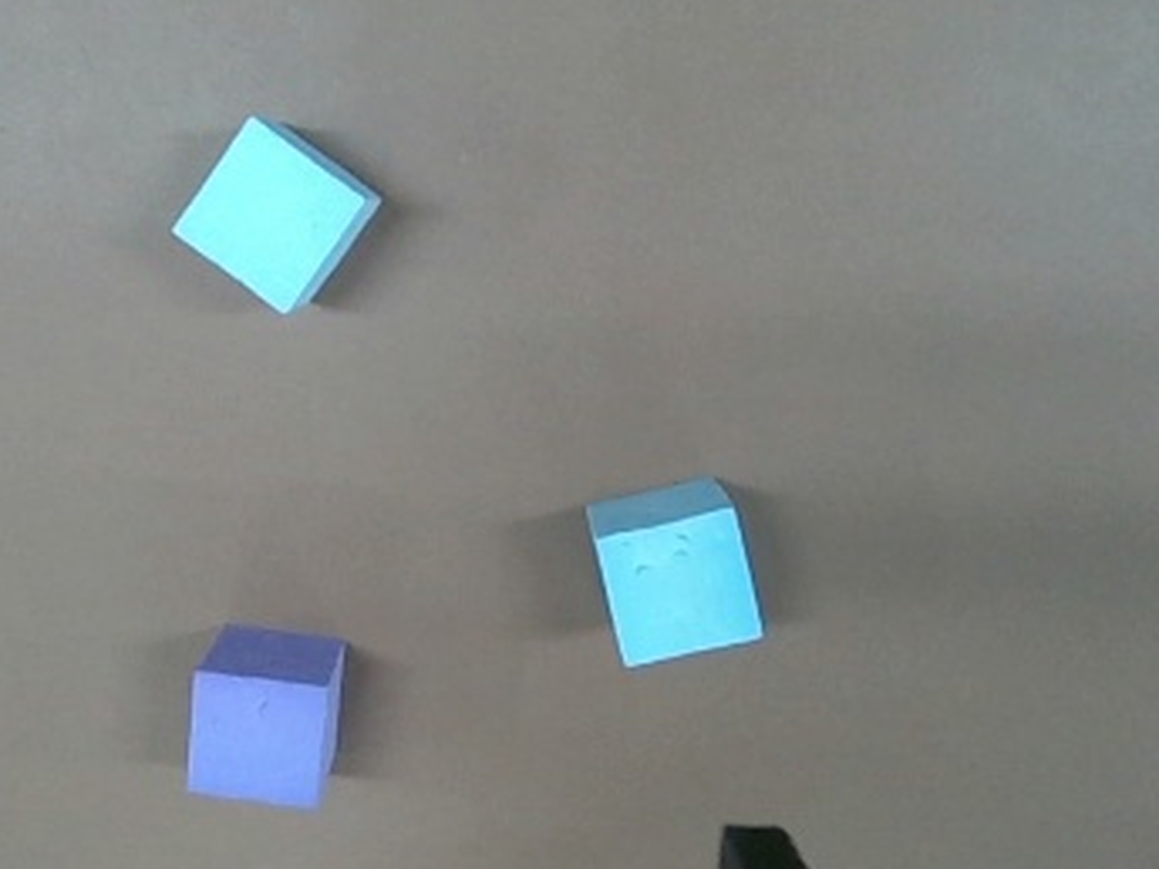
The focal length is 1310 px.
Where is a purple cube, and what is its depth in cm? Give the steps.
Position in the image: (267, 715)
Edge pixels: (252, 803), (275, 630)
Apparent size = sqrt((275 - 252)^2 + (803 - 630)^2) = 175 px
Real size ≈ 8.0 cm
Distance = focal length * real size / apparent size = 1310 * 8.0 / 175 = 59.9 cm
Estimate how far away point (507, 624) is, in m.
0.628
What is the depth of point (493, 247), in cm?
59.7
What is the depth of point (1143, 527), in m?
0.595
